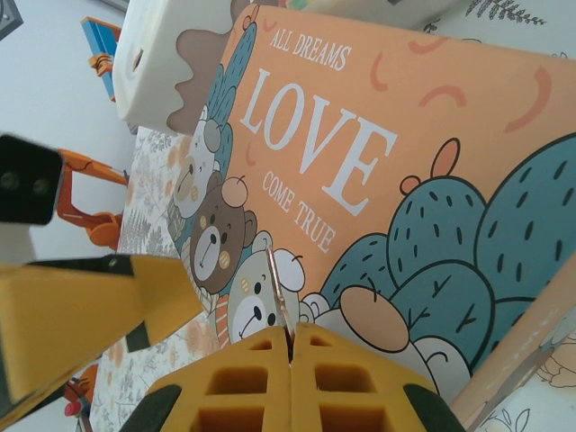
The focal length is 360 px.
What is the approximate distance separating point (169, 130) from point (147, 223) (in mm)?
227

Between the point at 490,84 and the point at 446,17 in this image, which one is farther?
the point at 446,17

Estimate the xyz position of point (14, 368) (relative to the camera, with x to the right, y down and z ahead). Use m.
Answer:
(-0.076, 0.042, 0.097)

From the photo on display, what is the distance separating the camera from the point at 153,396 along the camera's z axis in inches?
2.40

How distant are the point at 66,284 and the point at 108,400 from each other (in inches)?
19.79

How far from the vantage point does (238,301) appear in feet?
0.448

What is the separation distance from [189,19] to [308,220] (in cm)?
19.3

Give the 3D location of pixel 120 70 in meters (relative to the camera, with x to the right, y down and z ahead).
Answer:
(-0.152, -0.131, 0.318)

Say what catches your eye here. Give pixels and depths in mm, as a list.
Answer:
- thin key (277, 288): 115 mm
- LOVE-printed box (378, 135): 95 mm

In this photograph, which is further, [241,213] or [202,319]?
[202,319]

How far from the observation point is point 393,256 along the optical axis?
8.6 cm

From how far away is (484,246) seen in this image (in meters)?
0.070

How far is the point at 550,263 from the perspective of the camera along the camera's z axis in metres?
0.062

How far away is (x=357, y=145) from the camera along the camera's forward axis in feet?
0.328

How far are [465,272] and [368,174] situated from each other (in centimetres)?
3.6

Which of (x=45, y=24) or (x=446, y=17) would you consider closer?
(x=446, y=17)

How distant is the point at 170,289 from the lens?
8.60 inches

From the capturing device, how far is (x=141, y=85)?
249 mm
